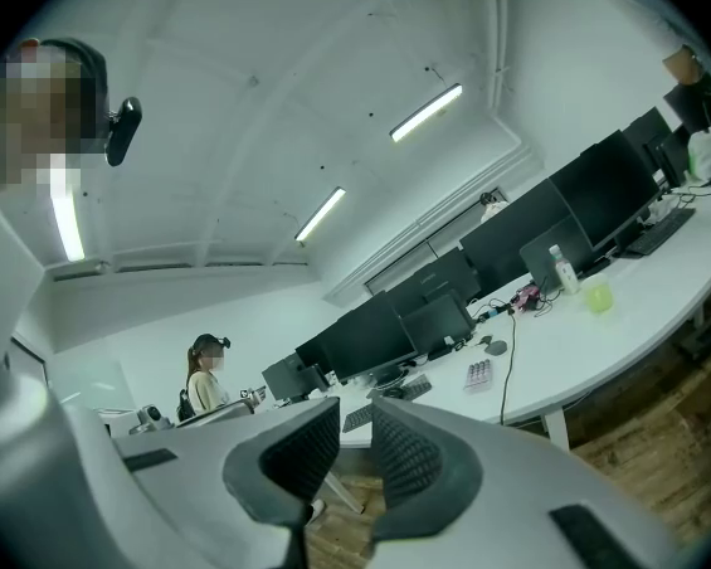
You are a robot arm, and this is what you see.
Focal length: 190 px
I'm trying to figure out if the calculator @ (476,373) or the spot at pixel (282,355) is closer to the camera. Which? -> the calculator @ (476,373)
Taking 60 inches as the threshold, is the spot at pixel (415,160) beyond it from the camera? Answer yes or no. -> yes
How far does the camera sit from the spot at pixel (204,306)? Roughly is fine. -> about 242 centimetres
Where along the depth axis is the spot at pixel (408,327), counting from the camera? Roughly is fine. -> about 101 centimetres
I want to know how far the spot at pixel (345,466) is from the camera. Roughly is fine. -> about 133 centimetres
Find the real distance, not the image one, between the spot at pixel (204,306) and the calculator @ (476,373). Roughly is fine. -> about 328 centimetres
